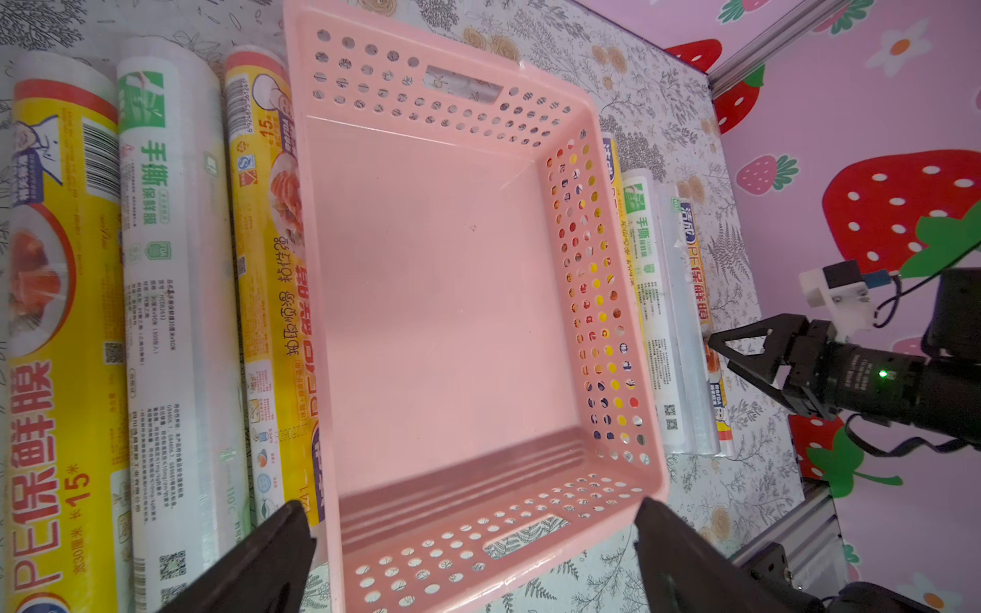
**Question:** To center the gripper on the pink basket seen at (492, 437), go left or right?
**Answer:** right

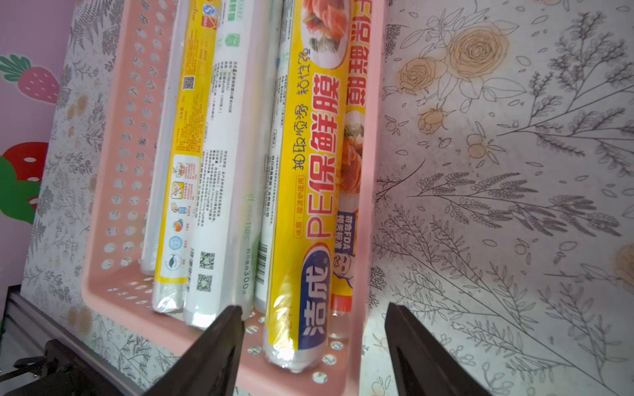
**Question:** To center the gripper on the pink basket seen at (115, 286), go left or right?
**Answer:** left

